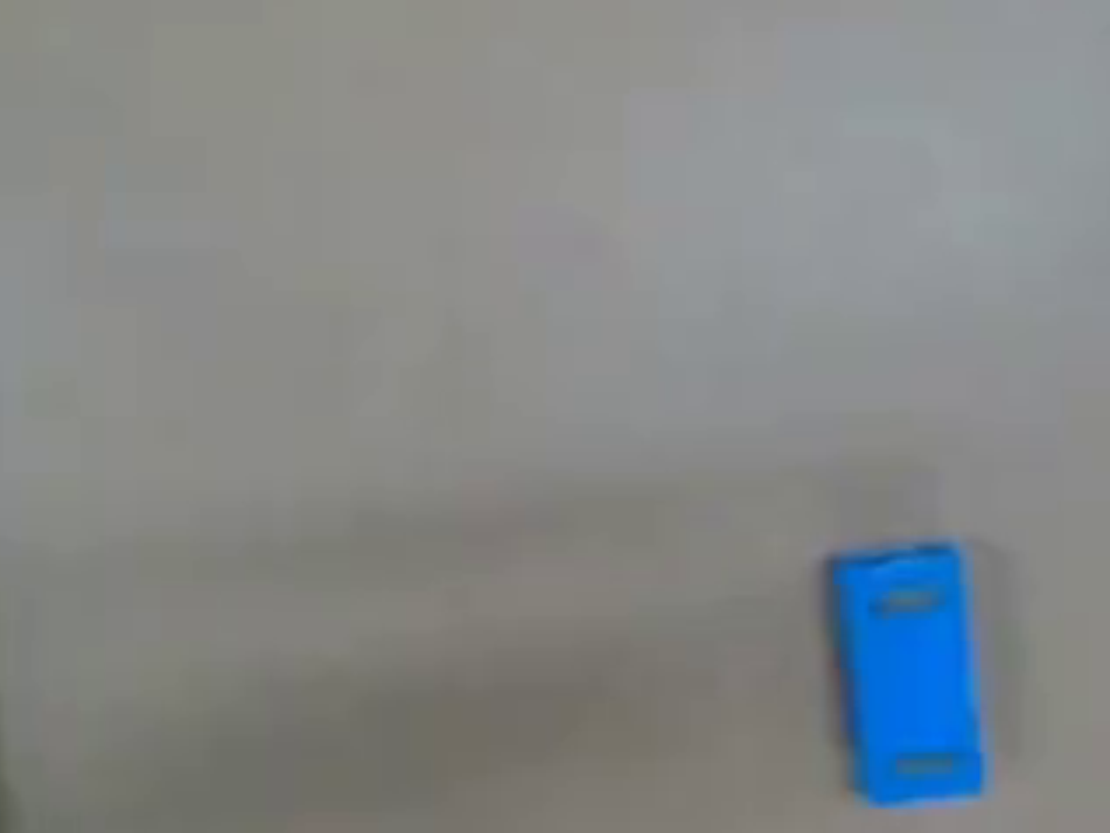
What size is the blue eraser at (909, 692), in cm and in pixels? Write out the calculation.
Physical span ≈ 10.9 cm
Edge pixels: (895, 551), (921, 799)
Span in the image = √((921 - 895)² + (799 - 551)²) = 249 px
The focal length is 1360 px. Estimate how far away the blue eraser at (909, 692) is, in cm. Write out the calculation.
Distance = focal length × physical span / span in the image = 1360 × 10.9 / 249 = 59.5 cm
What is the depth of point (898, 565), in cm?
58.0
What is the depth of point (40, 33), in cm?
60.4
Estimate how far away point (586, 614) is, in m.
0.616
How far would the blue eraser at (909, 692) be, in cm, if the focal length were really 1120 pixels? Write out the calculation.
Distance = focal length × physical span / span in the image = 1120 × 10.9 / 249 = 49.0 cm
